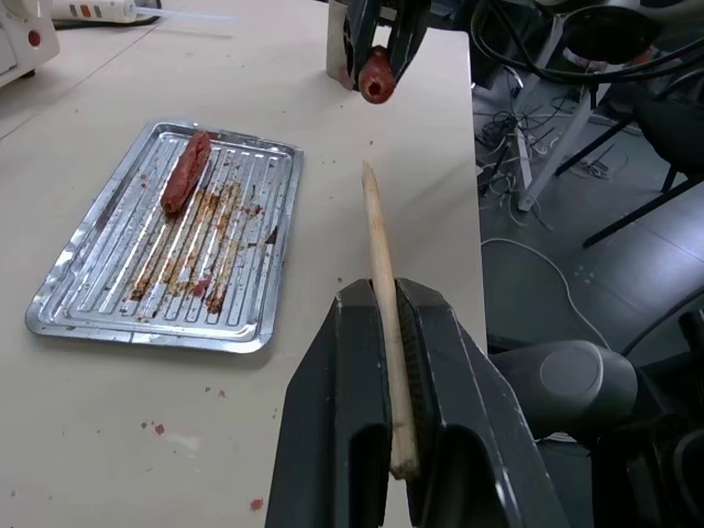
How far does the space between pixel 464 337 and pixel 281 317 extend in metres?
0.220

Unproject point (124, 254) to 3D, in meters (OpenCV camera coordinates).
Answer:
(-0.153, -0.009, 0.290)

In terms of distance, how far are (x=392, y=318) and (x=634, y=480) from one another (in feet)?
1.154

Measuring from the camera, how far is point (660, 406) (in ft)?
1.246

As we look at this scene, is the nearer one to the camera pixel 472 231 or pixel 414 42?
pixel 414 42

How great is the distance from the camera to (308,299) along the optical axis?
11.62 inches

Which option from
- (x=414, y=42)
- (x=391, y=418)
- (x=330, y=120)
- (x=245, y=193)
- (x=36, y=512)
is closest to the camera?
(x=391, y=418)

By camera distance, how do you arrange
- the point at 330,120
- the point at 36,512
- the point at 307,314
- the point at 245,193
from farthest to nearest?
1. the point at 330,120
2. the point at 245,193
3. the point at 307,314
4. the point at 36,512

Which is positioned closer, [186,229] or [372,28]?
[372,28]

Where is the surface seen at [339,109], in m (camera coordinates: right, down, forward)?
(-0.013, -0.171, 0.466)

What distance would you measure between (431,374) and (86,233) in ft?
0.990

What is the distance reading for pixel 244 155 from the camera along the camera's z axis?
0.377m

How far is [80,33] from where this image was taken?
0.490 meters

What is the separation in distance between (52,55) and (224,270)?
11.72 inches

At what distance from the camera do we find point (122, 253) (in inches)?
11.40

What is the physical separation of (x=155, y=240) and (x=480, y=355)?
281mm

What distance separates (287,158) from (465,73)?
34.1 cm

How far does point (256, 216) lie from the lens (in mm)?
333

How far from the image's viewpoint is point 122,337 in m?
0.246

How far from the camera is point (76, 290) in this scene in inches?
10.51

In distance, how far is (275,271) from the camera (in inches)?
11.87

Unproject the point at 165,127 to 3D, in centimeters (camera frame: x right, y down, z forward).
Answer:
(-16.4, -12.5, 38.1)
